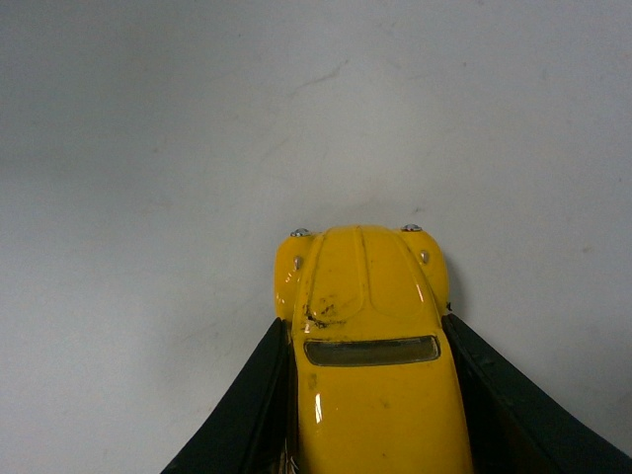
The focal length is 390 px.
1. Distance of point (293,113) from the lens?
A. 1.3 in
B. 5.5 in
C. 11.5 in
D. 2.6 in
B. 5.5 in
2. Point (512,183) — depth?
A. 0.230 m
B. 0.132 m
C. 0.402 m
B. 0.132 m
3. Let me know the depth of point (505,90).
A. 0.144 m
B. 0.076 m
A. 0.144 m
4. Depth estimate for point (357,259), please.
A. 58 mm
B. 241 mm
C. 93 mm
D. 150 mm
C. 93 mm
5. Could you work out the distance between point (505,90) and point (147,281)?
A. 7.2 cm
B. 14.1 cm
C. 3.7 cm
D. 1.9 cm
B. 14.1 cm
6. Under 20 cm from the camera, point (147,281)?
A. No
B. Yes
B. Yes
